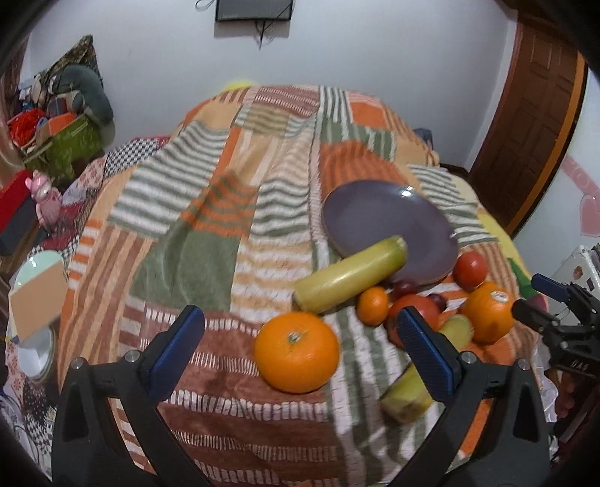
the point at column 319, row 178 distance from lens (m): 0.338
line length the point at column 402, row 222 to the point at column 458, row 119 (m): 1.908
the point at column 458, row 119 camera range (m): 1.406
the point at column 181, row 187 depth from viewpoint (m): 0.298
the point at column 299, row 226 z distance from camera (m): 0.270
